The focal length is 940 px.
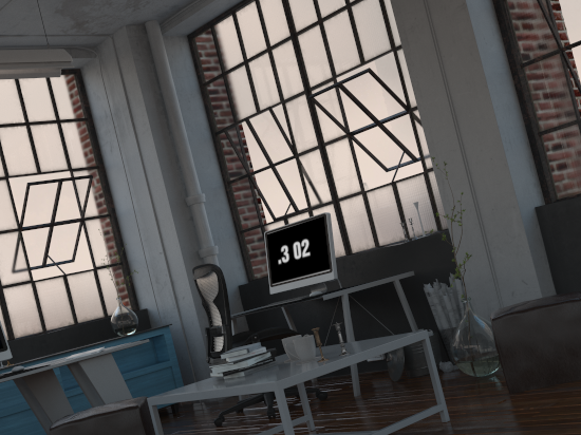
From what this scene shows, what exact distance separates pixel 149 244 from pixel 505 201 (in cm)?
343

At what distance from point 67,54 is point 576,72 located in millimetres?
3281

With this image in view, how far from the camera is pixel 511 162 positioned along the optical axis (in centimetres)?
590

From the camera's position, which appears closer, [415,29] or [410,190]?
[415,29]

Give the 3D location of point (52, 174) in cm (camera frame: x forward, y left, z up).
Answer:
(3781, 966, 173)

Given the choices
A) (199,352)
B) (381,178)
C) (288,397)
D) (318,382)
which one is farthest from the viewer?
(381,178)

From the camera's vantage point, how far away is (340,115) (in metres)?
7.06

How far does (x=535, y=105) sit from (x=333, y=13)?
72.7 inches

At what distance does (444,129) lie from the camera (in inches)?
243

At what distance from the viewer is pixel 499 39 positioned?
20.0 ft

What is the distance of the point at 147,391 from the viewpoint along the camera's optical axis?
7455 mm

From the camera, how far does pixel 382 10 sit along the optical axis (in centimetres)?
681

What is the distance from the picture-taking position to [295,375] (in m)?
3.85

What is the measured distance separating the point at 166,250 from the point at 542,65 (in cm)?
354

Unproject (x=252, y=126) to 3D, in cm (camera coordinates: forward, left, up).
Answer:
(779, 31, 75)

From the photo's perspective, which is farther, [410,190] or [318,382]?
[318,382]

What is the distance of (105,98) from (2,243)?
160 centimetres

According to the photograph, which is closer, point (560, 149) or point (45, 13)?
point (560, 149)

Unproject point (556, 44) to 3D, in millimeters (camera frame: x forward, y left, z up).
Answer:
(5892, -1637, 1062)

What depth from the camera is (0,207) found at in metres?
7.76

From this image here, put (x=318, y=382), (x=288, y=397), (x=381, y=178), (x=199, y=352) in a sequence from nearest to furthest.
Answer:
(x=288, y=397) < (x=318, y=382) < (x=199, y=352) < (x=381, y=178)

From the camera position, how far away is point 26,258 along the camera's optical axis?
7.81 metres

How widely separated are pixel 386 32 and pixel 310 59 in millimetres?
790
